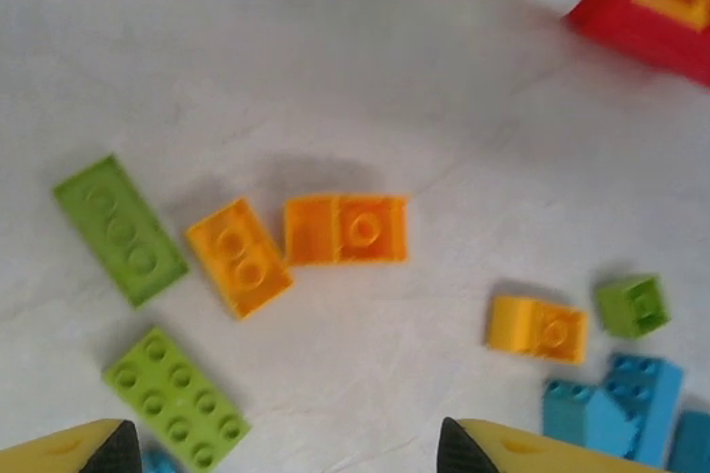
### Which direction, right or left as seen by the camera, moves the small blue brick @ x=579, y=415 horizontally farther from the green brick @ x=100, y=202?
right

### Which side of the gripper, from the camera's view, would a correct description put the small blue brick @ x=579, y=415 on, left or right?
right

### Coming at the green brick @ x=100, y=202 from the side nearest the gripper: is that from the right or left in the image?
right

